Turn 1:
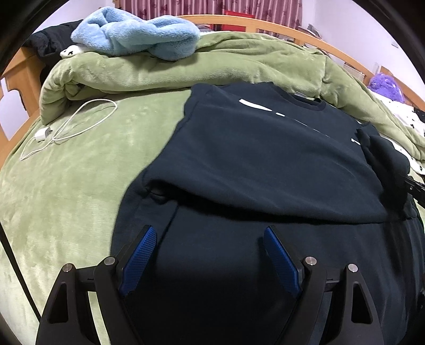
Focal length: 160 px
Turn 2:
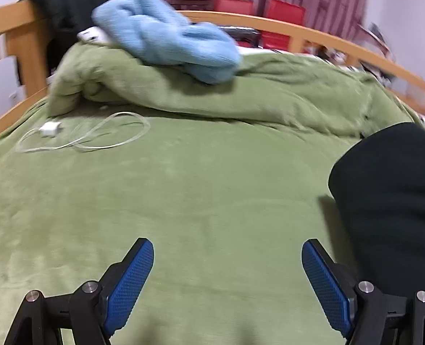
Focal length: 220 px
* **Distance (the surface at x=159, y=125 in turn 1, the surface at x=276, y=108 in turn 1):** 8.5 inches
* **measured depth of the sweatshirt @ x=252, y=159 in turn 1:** 7.0 inches
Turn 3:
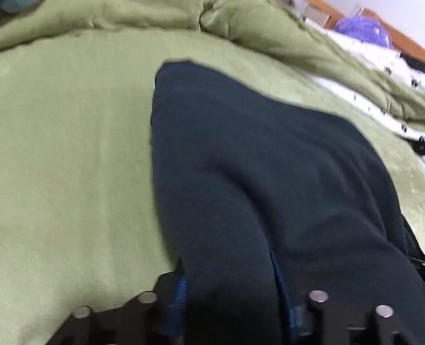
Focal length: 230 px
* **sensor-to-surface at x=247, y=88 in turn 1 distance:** 12.1 inches
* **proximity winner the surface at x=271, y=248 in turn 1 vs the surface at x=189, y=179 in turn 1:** the surface at x=271, y=248 in turn 1
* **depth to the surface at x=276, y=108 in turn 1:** 10.6 inches
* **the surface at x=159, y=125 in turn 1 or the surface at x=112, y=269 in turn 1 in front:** the surface at x=112, y=269 in turn 1
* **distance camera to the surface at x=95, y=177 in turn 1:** 6.9 inches
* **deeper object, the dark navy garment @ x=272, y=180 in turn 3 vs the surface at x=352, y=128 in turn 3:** the surface at x=352, y=128 in turn 3
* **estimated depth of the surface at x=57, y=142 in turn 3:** 6.5 inches
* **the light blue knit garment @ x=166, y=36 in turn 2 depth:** 16.7 inches
